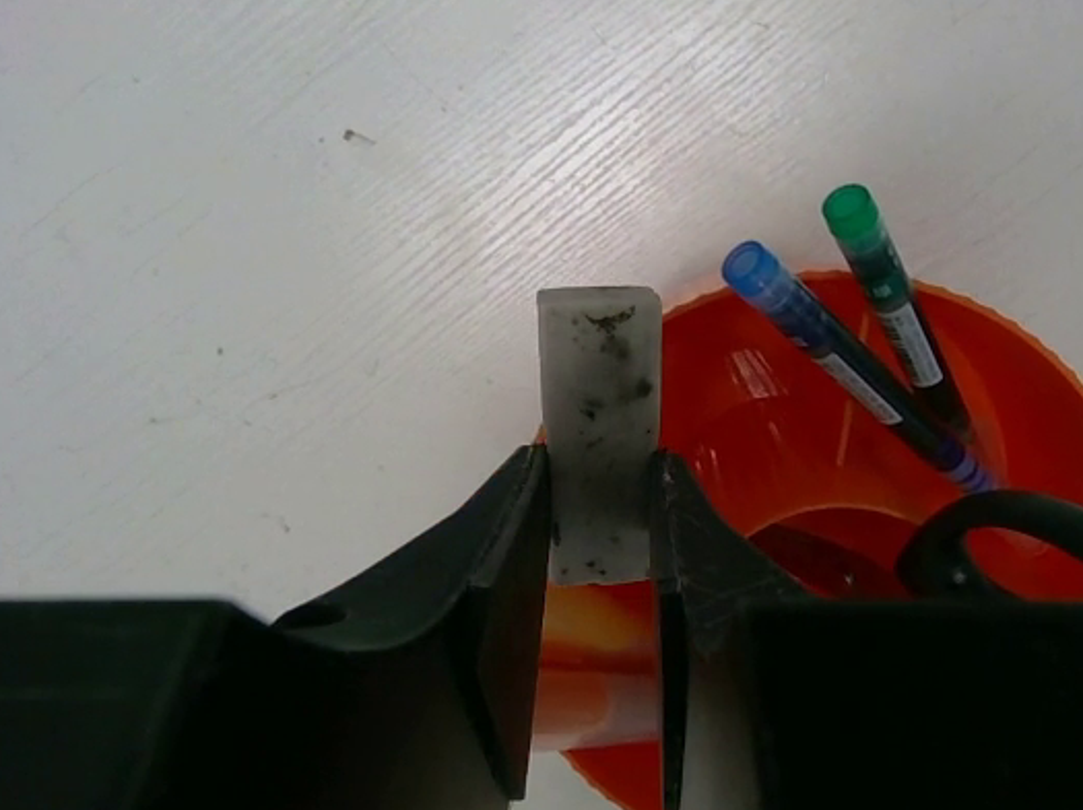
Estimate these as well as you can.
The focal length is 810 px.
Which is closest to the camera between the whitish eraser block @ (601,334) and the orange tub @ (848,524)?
The whitish eraser block is nearer.
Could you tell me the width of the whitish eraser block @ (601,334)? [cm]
The whitish eraser block @ (601,334): about 1.9 centimeters.
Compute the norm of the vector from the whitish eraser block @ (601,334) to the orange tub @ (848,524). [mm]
About 74 millimeters, straight-line.
